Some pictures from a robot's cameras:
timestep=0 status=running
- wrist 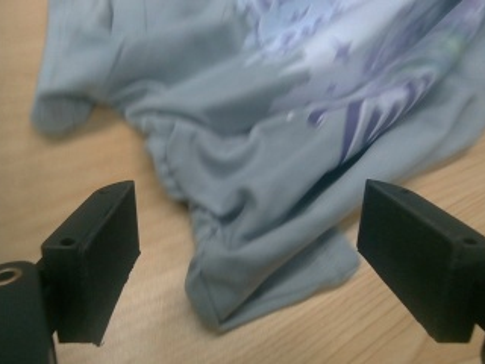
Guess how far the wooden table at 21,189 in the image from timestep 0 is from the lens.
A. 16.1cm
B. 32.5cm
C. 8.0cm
A
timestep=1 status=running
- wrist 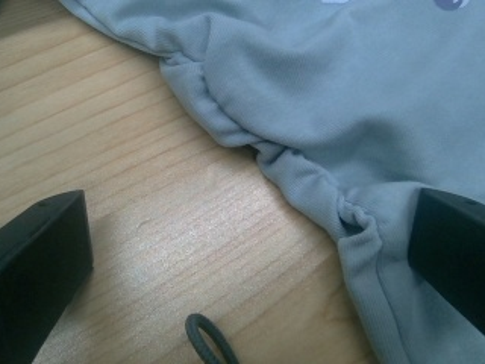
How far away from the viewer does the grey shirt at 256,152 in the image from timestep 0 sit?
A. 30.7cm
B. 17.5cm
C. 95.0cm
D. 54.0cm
B
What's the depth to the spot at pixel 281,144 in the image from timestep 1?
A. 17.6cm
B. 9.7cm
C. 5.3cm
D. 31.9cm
B
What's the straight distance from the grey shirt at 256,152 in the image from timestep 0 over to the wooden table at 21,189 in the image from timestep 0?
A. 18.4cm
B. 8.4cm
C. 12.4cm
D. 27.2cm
C
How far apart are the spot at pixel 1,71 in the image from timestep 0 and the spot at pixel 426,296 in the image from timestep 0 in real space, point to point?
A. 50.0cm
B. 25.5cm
B
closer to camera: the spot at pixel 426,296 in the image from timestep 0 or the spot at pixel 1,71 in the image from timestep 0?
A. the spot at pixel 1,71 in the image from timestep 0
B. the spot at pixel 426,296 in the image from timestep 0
B
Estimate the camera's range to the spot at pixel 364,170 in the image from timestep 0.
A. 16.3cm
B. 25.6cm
A
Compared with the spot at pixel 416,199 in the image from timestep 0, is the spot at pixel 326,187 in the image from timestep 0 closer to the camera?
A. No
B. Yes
A
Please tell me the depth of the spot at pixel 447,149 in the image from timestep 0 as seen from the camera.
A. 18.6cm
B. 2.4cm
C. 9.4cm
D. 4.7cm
A
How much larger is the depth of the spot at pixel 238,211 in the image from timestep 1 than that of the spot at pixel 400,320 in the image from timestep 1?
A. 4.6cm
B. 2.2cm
B
